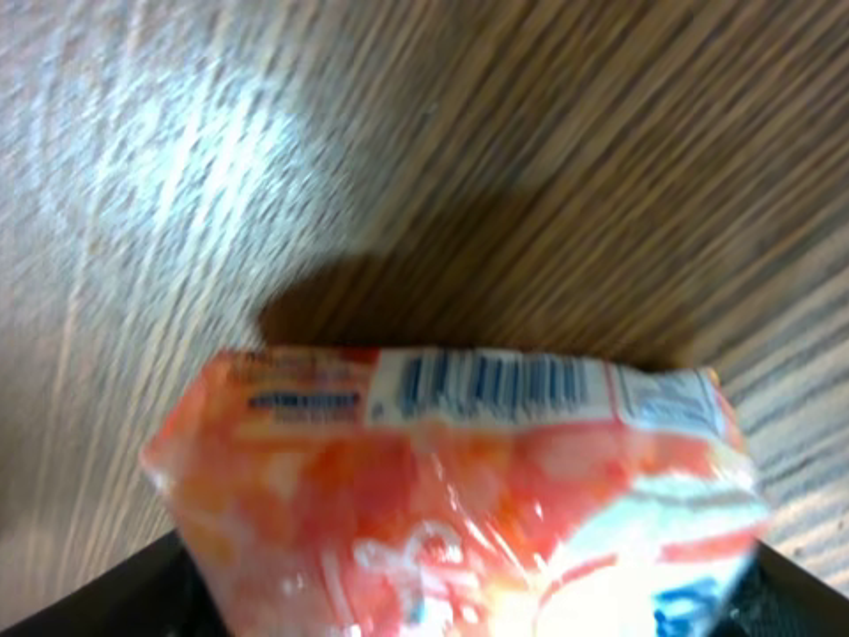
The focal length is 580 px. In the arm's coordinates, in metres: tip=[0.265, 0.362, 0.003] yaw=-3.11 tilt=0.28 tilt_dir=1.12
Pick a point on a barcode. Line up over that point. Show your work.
Barcode: pixel (464, 383)
Going straight down, the gripper lands at: (470, 463)
Gap right in the image ≈ 0.000 m
Gap up in the image ≈ 0.032 m
Image right, in the arm's axes = (cos(yaw), sin(yaw)) = (cos(-3.11), sin(-3.11)) = (-1.000, -0.032)
Image up, in the arm's axes = (-sin(yaw), cos(yaw)) = (0.032, -1.000)
Move = gap right × image right + gap up × image up = 0.000 × (-1.000, -0.032) + 0.032 × (0.032, -1.000) = (0.001, -0.032) m
Target = tip + move = (0.265, 0.362) + (0.001, -0.032) = (0.266, 0.330) m
Distance to move = √(0.001² + (-0.032)²) = 0.032 m
Lined up before moving (within 0.02 m)? 0.032 ≥ 0.02, so no
